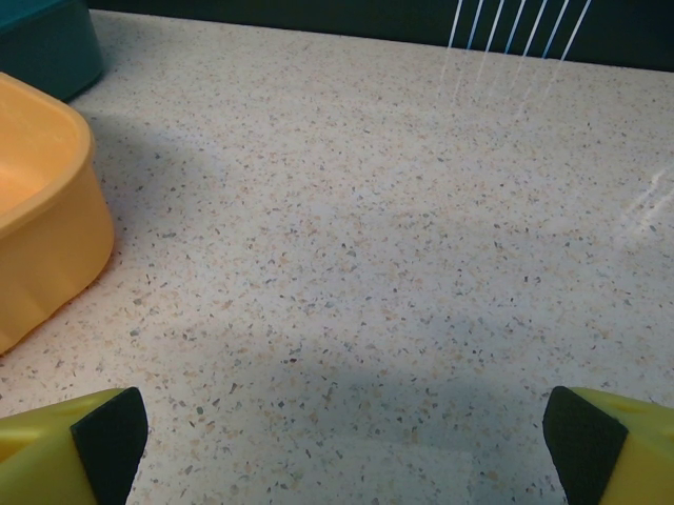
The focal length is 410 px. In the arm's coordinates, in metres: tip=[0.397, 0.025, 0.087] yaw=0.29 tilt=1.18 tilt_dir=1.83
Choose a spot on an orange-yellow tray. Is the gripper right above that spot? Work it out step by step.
Orange-yellow tray: pixel (57, 231)
Going straight down, the gripper lands at: (330, 490)
Gap right in the image ~ -0.113 m
Gap up in the image ~ 0.081 m
Image right, in the arm's axes = (cos(yaw), sin(yaw)) = (cos(0.29), sin(0.29)) = (0.958, 0.286)
Image up, in the arm's axes = (-sin(yaw), cos(yaw)) = (-0.286, 0.958)
Move = gap right * image right + gap up * image up = -0.113 * (0.958, 0.286) + 0.081 * (-0.286, 0.958) = (-0.131, 0.045) m
New position = tip + move = (0.397, 0.025) + (-0.131, 0.045) = (0.266, 0.070) m
Length of the move = sqrt((-0.131)**2 + 0.045**2) = 0.139 m
Lined up (within 0.02 m)? 0.139 >= 0.02, so no
